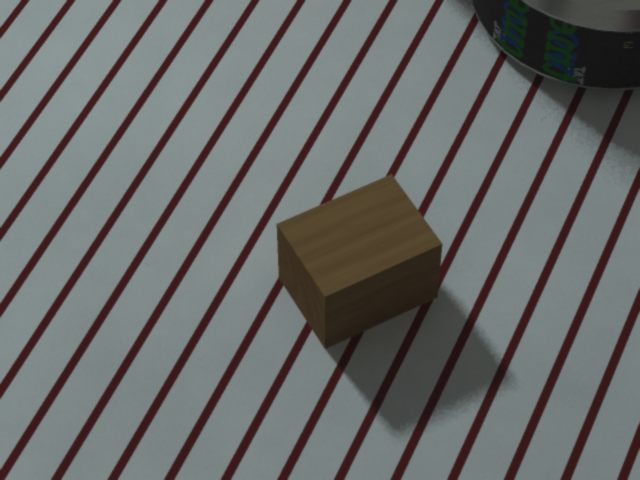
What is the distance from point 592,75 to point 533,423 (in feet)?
0.392

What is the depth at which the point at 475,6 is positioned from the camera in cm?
54.8

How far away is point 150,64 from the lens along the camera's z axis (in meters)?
0.543

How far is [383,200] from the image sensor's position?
47.7 centimetres

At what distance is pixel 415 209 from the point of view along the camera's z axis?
0.476 m

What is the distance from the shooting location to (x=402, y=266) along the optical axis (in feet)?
1.532

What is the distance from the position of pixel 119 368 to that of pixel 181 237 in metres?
0.047

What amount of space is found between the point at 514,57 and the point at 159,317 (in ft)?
0.464

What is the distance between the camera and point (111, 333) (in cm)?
48.2

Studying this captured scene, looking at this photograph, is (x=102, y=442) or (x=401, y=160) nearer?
(x=102, y=442)

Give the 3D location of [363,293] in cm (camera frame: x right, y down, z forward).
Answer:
(1.2, 1.4, 46.7)

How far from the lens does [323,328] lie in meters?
0.472

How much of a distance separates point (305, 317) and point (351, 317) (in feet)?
0.055

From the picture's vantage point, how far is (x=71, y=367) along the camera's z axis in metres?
0.476

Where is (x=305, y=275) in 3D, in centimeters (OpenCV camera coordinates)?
(-0.4, 1.0, 46.7)

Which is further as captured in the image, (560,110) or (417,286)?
(560,110)
